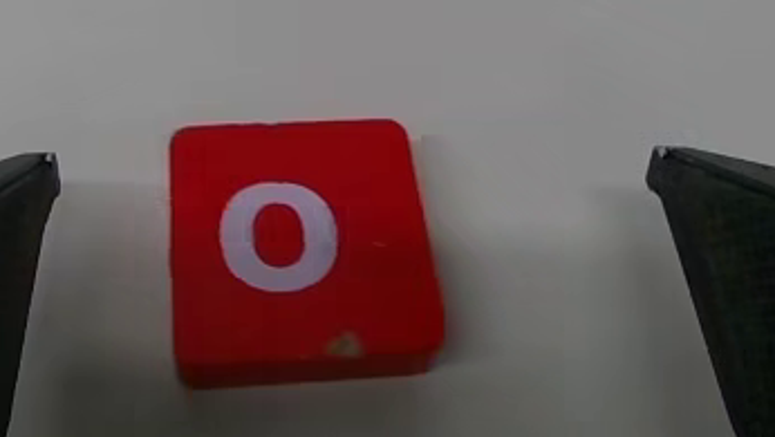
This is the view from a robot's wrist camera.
Query: Not the length, the width: how wide is the red block @ x=301, y=256?
A: 0.1 inches
B: 0.2 inches
C: 1.2 inches
D: 0.5 inches
Result: C
